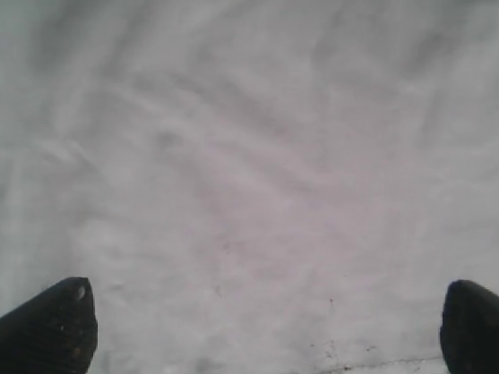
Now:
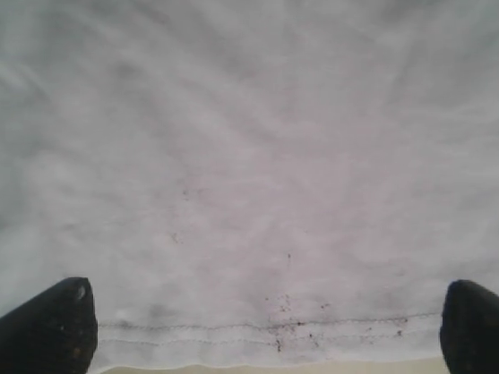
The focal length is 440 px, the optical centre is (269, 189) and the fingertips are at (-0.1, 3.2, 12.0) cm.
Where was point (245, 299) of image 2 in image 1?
[291, 347]
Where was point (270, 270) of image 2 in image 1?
[313, 317]
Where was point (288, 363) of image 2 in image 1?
out of view
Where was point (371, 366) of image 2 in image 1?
out of view
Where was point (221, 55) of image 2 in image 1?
[255, 118]
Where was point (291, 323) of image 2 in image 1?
[337, 368]
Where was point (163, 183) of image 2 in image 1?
[205, 240]
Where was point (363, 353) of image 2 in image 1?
out of view
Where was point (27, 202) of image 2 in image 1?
[75, 268]
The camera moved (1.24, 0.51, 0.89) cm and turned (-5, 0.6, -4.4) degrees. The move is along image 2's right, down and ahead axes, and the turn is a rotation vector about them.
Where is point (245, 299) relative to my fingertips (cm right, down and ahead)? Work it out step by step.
Same point in image 1: (291, 347)
Lens distortion: small
Without the rotation = (291, 347) rotated by (5, -0.6, 4.4) degrees = (275, 306)
Shift in x = 275 - 245 = 30 px
Pixels from centre = 275 - 269 = 6 px
Depth = (focal length × move right - pixels from centre × move ahead) / shift = (440 × 1.24 - 6 × 0.89) / 30 = (545.6 - 5.34) / 30 = 540.26 / 30 = 18.0 cm
Right of the camera = (x - centre x) × depth / focal length = (245 - 269) × 18.0 / 440 = -1.0 cm
Down from the camera = (y - centre y) × depth / focal length = (299 - 189) × 18.0 / 440 = 4.5 cm
Offset = (right, down, depth) - fingertips = (-1.0, 4.5, 18.0) - (-0.1, 3.2, 12.0) = (-0.9, 1.3, 6.0) cm
Between the fingers? no
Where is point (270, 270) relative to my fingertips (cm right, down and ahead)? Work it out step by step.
Same point in image 1: (313, 317)
Lens distortion: small
Without the rotation = (313, 317) rotated by (5, -0.6, 4.4) degrees = (299, 279)
Shift in x = 299 - 270 = 29 px
Pixels from centre = 299 - 269 = 30 px
Depth = (focal length × move right - pixels from centre × move ahead) / shift = (440 × 1.24 - 30 × 0.89) / 29 = (545.6 - 26.7) / 29 = 518.9 / 29 = 17.9 cm
Right of the camera = (x - centre x) × depth / focal length = (270 - 269) × 17.9 / 440 = 0.0 cm
Down from the camera = (y - centre y) × depth / focal length = (270 - 189) × 17.9 / 440 = 3.3 cm
Offset = (right, down, depth) - fingertips = (0.0, 3.3, 17.9) - (-0.1, 3.2, 12.0) = (0.1, 0.1, 5.9) cm
Between the fingers? no
